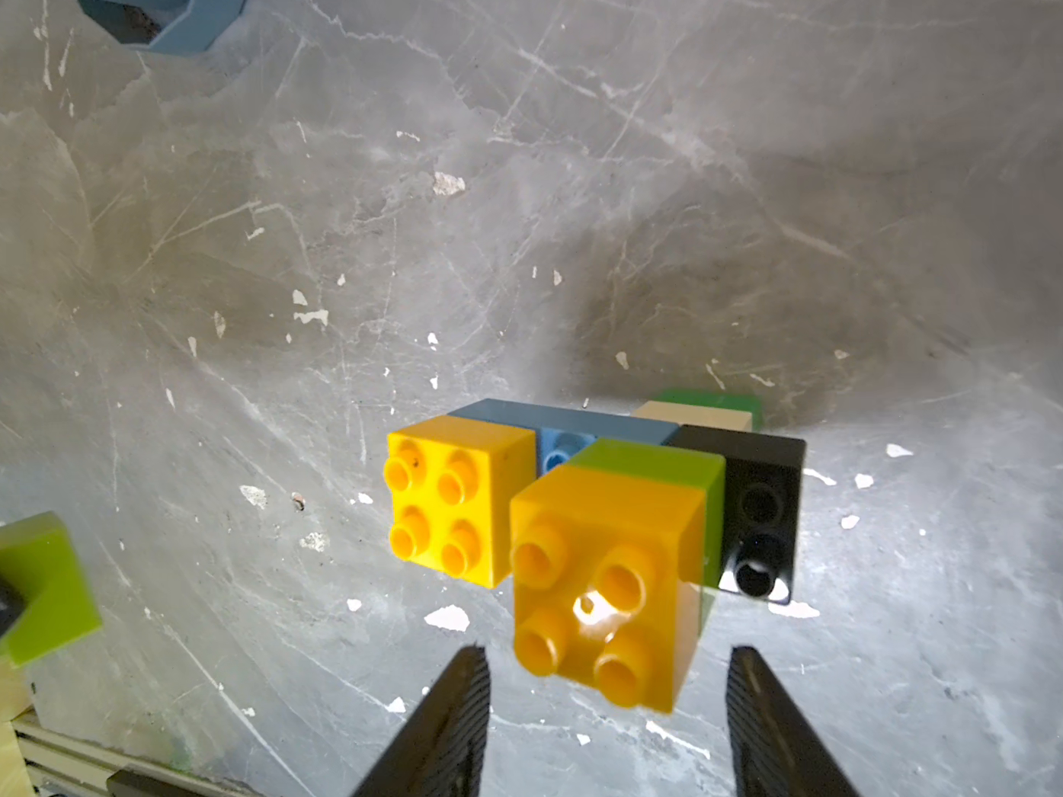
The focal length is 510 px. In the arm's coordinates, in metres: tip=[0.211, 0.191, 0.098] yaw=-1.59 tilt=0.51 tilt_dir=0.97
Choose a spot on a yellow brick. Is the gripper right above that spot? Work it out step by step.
Yellow brick: at (608, 533)
Going straight down, the gripper lands at: (602, 672)
Gap right in the picture ≈ 0.002 m
Gap up in the picture ≈ 0.028 m
Picture right, in the arm's axes = (cos(yaw), sin(yaw)) = (cos(-1.59), sin(-1.59)) = (-0.019, -1.000)
Picture up, in the arm's axes = (-sin(yaw), cos(yaw)) = (1.000, -0.019)
Move = gap right × picture right + gap up × picture up = 0.002 × (-0.019, -1.000) + 0.028 × (1.000, -0.019) = (0.028, -0.003) m
Goal = tip + move = (0.211, 0.191) + (0.028, -0.003) = (0.239, 0.188) m
Length of the move = √(0.028² + (-0.003)²) = 0.028 m
Lined up (within 0.02 m)? 0.028 ≥ 0.02, so no
